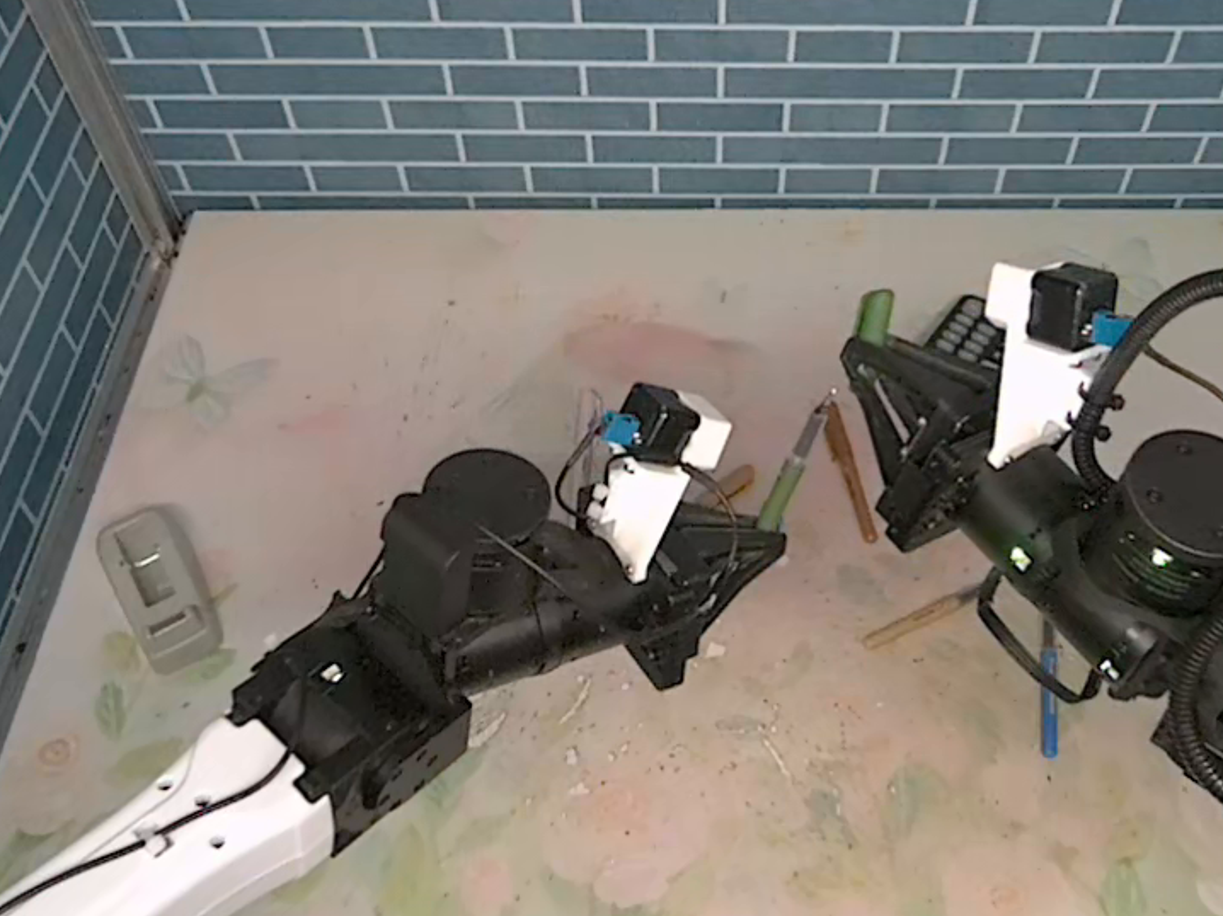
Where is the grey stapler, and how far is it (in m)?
(150, 557), 0.969 m
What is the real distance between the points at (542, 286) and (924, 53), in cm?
41.2
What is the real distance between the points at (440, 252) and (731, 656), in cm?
50.5
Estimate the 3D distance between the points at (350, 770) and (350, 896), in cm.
38.8
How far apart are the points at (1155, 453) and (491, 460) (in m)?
0.286
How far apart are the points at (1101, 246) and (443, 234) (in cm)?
64.5
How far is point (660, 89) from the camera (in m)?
1.151
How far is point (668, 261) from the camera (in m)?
1.226
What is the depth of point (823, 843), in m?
0.860
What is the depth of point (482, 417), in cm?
109.4
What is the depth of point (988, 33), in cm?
109.8
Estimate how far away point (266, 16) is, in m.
1.091
